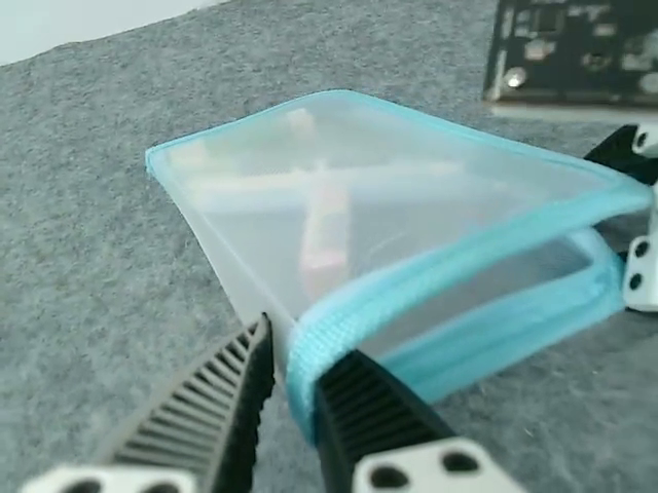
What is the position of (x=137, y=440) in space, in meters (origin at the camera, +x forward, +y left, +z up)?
(0.080, 0.033, -0.033)

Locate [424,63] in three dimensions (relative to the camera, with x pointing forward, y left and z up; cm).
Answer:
(32.2, -6.6, 12.8)

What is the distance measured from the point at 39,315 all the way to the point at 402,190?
204mm

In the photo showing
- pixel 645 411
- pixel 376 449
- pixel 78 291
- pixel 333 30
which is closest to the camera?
pixel 376 449

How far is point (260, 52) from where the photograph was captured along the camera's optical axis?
1.143 feet

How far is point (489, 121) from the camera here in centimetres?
28.8

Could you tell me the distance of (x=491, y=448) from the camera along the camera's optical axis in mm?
176

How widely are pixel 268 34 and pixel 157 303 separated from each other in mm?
226

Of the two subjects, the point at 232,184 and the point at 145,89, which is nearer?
the point at 232,184

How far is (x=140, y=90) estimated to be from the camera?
34.3 centimetres

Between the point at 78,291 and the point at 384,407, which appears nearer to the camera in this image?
the point at 384,407

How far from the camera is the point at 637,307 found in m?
0.188

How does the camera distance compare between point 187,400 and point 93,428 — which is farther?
point 93,428

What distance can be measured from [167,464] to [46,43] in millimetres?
392

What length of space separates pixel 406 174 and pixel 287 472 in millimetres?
141

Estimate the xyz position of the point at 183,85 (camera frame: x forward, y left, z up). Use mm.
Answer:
(341, 106, 119)

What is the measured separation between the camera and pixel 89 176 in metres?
0.308

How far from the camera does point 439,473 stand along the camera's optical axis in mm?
70

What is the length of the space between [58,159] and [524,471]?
0.328 m

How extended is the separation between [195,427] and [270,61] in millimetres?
312

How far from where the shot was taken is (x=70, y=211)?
29.3 cm

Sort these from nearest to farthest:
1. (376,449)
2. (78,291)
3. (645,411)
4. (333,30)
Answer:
(376,449), (645,411), (78,291), (333,30)

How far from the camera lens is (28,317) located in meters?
0.252
